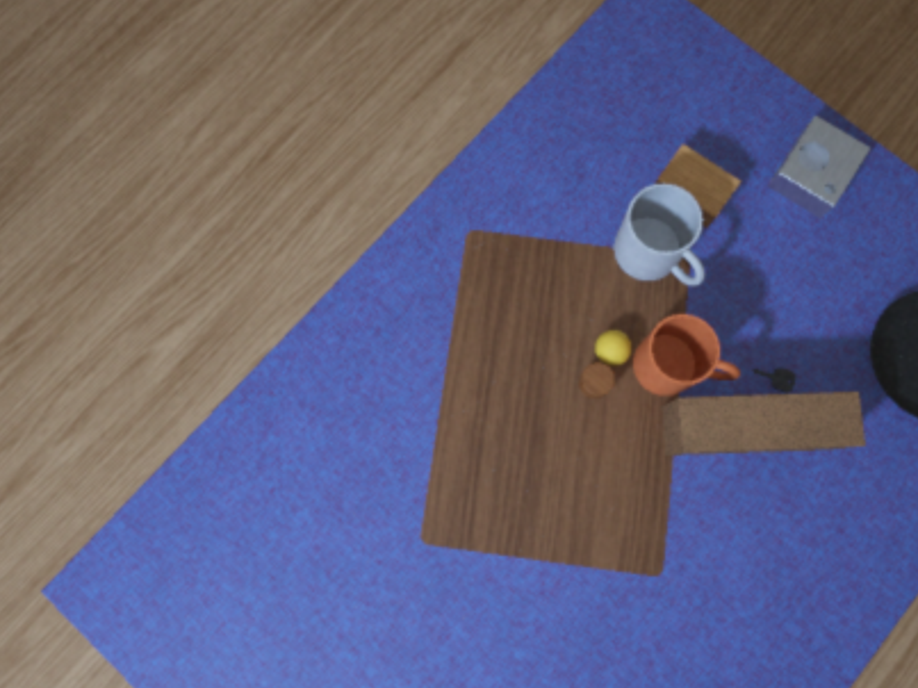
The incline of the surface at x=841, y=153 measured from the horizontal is 1°.
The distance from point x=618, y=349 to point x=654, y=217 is 7.4 in.
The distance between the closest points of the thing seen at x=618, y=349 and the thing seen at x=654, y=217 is 3.0 in.
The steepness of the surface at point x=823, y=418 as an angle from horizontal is 0°.
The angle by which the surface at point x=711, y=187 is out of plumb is 90°.
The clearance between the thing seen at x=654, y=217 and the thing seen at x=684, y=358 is 2.1 in.
